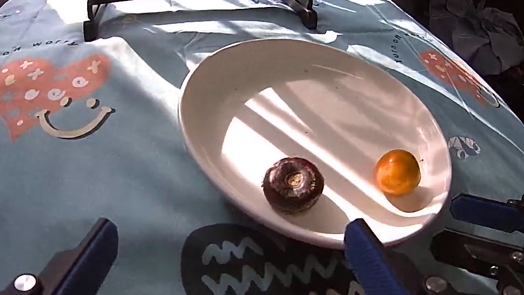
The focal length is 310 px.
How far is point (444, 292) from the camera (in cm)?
6.2
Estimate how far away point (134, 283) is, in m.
0.172
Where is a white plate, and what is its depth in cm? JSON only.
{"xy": [261, 102], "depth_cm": 29.9}
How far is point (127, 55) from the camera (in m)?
0.341
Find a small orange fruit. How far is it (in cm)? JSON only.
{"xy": [398, 176], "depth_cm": 20.9}
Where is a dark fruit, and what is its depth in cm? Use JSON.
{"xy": [294, 180], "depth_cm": 20.7}
